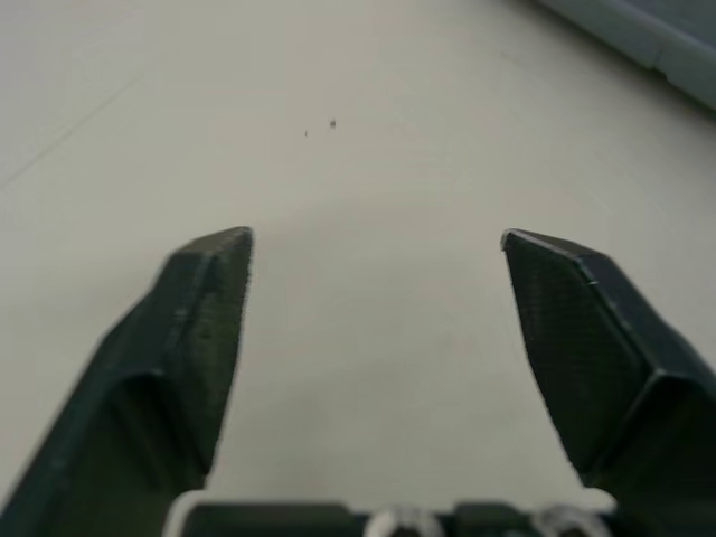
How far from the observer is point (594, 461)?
6.7 centimetres

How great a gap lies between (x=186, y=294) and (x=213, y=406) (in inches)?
0.76

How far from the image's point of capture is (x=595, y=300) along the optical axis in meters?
0.06

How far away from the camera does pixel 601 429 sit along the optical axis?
6.4cm

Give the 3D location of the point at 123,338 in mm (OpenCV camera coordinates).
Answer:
(-32, 9, 60)

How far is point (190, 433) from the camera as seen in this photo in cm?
6.2

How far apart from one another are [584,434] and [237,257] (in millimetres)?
67

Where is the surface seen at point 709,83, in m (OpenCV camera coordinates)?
(0.127, -0.068, 0.154)

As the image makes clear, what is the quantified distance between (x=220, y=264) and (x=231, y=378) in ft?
0.07

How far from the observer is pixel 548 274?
7.8 centimetres

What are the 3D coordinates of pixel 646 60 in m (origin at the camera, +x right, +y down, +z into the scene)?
(0.116, -0.085, 0.173)

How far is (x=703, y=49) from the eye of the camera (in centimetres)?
15.7

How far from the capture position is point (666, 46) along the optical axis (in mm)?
165

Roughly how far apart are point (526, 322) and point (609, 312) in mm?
27

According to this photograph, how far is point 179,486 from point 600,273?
7.3 cm

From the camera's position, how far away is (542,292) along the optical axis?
81 millimetres

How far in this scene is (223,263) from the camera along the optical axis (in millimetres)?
75

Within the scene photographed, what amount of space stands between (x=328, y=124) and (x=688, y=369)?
182 mm
